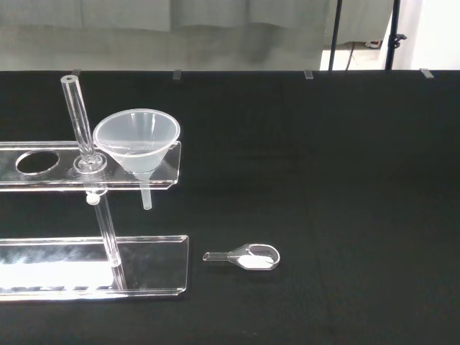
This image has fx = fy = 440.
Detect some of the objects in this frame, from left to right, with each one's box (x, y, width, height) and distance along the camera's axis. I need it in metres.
clear acrylic funnel stand: [0, 75, 189, 225]; 0.502 m
gray curtain: [0, 0, 329, 70]; 1.285 m
clear plastic funnel: [93, 109, 87, 100]; 0.506 m
clear plastic scoop: [203, 244, 77, 26]; 0.611 m
black metal pole: [385, 0, 15, 70]; 1.289 m

